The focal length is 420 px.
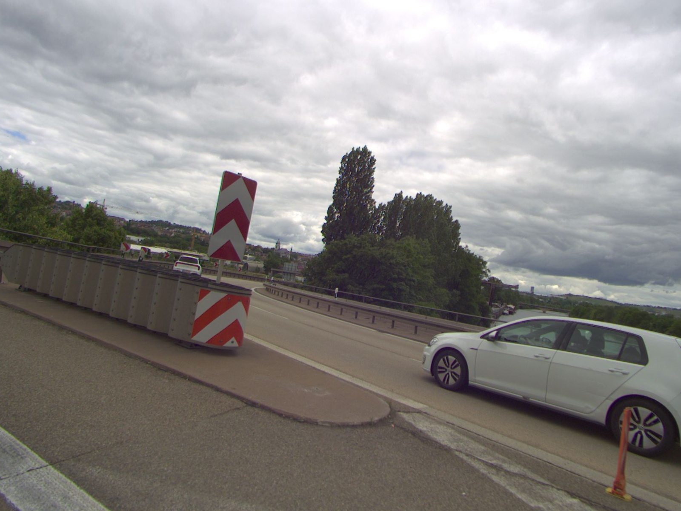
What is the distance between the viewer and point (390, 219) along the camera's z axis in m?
63.4

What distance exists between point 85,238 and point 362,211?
26.7 m

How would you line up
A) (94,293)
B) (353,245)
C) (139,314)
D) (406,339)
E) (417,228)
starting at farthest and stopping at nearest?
(417,228)
(353,245)
(406,339)
(94,293)
(139,314)

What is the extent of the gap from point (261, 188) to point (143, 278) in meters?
2.22

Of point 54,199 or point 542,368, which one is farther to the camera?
point 54,199

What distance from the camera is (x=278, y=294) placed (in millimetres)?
30265

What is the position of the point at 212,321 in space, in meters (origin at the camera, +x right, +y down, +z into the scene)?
(-1.69, 0.84, 5.68)

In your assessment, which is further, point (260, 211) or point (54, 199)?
point (54, 199)

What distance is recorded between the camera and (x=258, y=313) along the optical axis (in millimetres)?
14575

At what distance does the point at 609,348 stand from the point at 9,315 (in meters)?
8.91

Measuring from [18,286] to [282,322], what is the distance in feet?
21.0

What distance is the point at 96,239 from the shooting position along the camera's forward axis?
3721cm

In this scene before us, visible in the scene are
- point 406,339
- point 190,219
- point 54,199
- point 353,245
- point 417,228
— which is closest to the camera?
point 190,219

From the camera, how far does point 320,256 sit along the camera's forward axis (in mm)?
40596

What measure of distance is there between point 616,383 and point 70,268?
28.8 ft

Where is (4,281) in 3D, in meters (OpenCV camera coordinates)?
(-7.68, 0.58, 10.12)

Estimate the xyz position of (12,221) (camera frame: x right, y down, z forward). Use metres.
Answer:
(-18.84, -1.86, 25.52)

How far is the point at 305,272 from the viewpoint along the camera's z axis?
4395 cm

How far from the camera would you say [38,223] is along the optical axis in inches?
992

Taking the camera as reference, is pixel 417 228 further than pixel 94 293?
Yes

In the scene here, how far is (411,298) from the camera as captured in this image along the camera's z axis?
40.8 meters

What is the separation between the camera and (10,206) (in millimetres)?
24910

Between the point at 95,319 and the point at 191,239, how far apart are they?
2.57m
